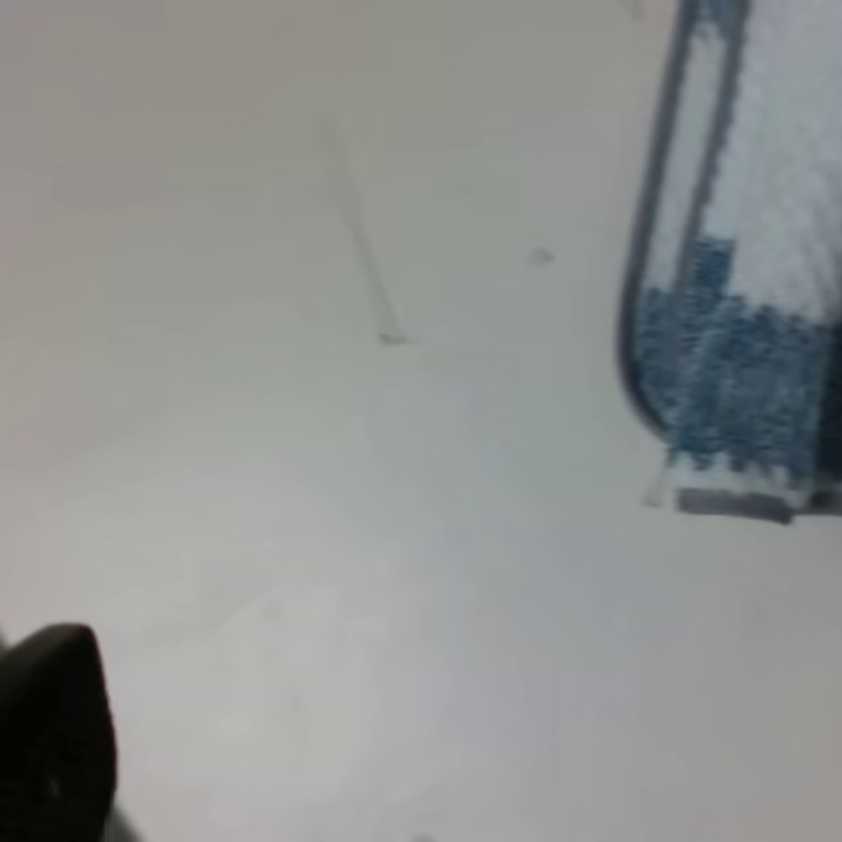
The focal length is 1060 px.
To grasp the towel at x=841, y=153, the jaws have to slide right.
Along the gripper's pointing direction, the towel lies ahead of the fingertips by 17cm.
